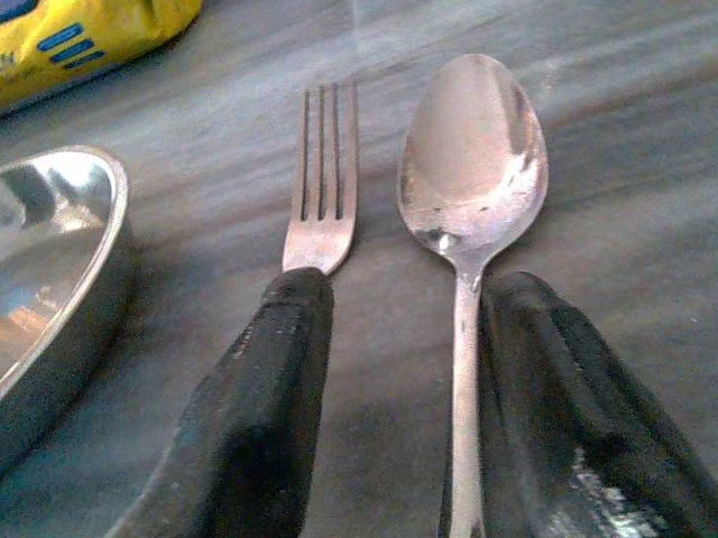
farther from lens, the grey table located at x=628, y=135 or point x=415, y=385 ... The grey table located at x=628, y=135
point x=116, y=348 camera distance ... 14 centimetres
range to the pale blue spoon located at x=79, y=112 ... No pale blue spoon visible
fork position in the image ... x=320, y=185
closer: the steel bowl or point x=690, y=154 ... Point x=690, y=154
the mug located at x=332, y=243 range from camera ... Not in the image
